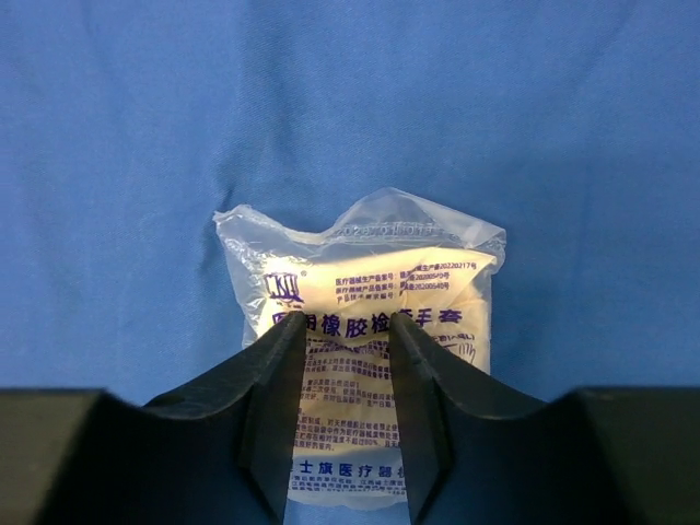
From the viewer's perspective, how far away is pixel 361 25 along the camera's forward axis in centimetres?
14.8

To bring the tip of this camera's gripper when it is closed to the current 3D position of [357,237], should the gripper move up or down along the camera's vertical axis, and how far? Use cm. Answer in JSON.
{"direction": "up", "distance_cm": 2.6}

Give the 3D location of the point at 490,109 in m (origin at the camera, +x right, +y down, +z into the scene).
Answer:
(0.049, -0.052, 0.147)

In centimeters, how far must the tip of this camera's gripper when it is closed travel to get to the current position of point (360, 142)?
6.1

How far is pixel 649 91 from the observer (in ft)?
0.47

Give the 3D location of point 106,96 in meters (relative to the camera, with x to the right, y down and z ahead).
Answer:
(-0.090, -0.061, 0.158)

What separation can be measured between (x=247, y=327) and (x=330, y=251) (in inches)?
1.73

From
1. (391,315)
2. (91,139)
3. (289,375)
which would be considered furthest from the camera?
(91,139)

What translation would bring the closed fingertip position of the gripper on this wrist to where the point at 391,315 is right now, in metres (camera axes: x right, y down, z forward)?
(0.017, -0.001, -0.012)

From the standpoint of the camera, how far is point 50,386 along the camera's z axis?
0.17 metres

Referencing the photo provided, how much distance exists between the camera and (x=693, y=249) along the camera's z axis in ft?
0.48

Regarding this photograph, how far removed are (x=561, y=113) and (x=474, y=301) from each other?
2.83 inches

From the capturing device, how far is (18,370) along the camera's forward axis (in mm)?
168

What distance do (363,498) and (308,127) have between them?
129mm

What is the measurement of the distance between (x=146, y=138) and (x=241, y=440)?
130mm

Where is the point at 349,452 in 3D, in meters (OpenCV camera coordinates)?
(0.001, 0.062, 0.138)

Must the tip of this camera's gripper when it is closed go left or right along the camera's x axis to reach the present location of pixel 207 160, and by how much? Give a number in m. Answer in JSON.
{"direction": "left", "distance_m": 0.048}

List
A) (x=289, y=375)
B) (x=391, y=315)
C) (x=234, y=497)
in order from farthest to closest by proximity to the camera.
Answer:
(x=391, y=315)
(x=289, y=375)
(x=234, y=497)

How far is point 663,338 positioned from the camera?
14.8 cm

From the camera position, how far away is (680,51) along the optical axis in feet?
0.46

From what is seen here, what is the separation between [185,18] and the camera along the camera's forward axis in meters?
0.15

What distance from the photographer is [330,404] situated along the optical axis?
0.14 meters

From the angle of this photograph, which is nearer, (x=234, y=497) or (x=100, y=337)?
(x=234, y=497)

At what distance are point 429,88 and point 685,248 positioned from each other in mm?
103

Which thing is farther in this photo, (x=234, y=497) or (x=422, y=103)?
(x=422, y=103)

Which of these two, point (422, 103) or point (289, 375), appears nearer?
point (289, 375)

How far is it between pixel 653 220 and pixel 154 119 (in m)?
0.18
